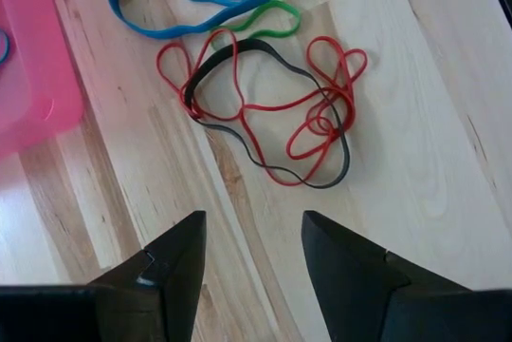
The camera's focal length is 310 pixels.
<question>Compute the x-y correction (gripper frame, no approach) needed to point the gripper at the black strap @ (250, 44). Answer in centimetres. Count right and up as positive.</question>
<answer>(0.3, 6.8)</answer>
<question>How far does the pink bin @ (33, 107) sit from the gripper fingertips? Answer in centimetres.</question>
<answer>18.9</answer>
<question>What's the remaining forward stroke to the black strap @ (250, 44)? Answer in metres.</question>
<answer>0.161</answer>
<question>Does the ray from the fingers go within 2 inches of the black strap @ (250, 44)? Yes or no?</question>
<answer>No</answer>
